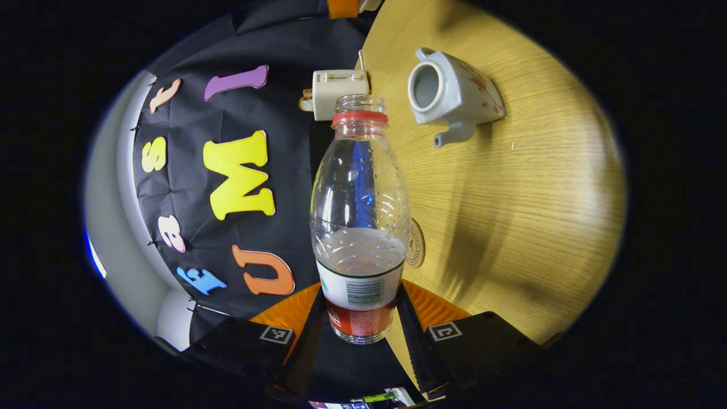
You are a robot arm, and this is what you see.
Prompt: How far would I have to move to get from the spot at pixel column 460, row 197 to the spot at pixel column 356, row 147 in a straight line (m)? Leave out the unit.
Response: 0.16

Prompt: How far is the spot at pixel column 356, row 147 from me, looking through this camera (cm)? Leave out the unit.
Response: 9

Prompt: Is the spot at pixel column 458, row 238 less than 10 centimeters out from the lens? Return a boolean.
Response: False

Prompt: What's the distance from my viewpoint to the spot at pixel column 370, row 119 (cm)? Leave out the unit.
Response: 9

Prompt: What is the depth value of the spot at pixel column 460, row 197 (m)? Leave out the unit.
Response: 0.19

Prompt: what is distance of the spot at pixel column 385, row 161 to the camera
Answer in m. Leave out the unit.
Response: 0.09

